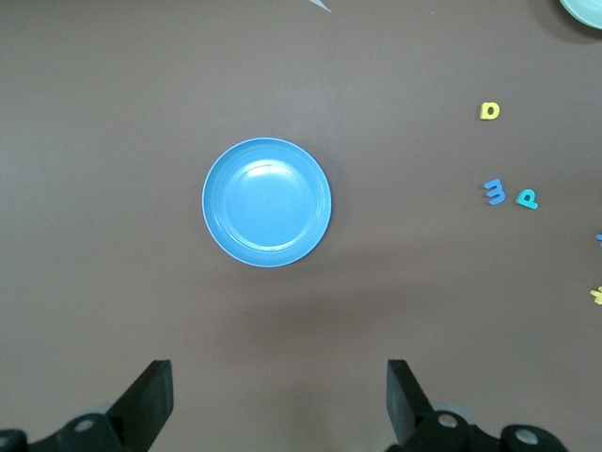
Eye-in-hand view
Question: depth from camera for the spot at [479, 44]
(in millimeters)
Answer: 530 millimeters

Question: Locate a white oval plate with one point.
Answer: I can't answer that: there isn't a white oval plate in the photo.

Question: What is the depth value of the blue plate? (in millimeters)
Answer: 572 millimeters

